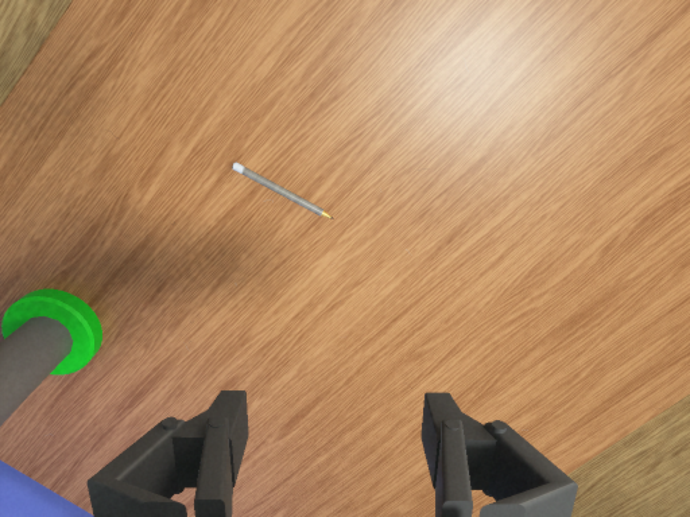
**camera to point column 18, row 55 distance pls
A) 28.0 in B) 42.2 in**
B

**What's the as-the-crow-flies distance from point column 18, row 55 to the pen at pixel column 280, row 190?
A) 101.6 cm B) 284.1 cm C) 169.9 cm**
A

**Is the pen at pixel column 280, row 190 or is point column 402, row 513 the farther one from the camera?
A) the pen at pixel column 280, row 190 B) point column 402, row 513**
B

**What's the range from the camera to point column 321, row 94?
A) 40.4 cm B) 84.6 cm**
A

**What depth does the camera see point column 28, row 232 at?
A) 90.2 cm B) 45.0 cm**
B

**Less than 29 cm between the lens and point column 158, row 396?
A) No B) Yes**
A

